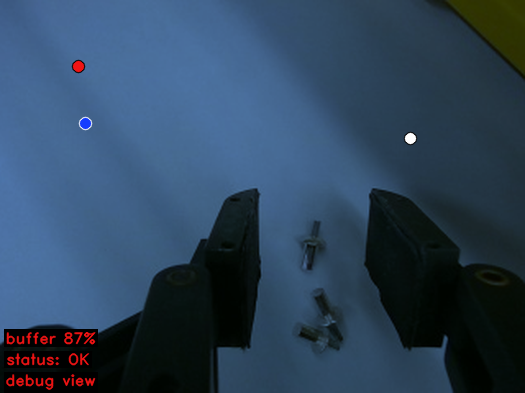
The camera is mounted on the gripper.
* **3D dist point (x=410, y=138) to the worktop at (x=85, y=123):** 0.123 m
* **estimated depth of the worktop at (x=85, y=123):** 0.142 m
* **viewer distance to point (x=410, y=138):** 0.124 m
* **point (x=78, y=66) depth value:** 0.147 m
